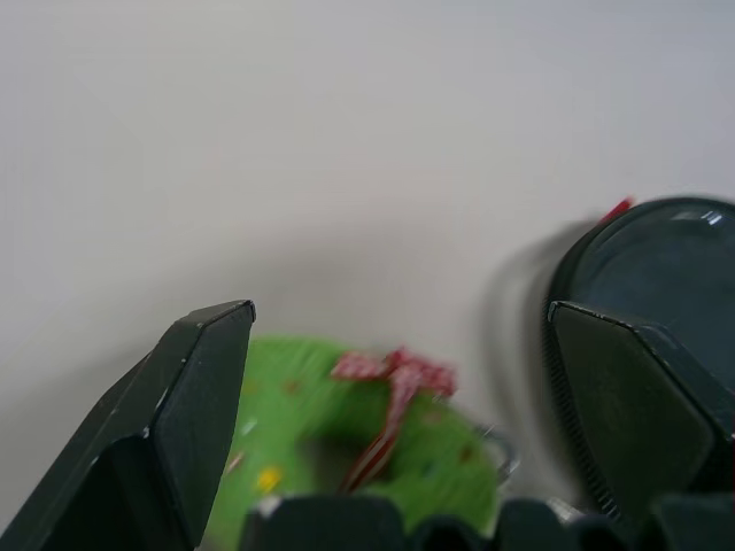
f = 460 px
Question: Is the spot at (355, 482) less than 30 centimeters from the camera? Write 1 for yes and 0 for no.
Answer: 1

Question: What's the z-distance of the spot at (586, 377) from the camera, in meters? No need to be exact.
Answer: 0.09 meters or so.

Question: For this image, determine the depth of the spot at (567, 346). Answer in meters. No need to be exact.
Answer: Close to 0.10 meters.

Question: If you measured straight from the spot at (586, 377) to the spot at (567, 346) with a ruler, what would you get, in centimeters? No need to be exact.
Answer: 1 centimeter or so.

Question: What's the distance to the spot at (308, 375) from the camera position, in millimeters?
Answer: 129 millimeters or so.

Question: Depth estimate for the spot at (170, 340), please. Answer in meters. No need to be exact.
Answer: Maybe 0.07 meters.

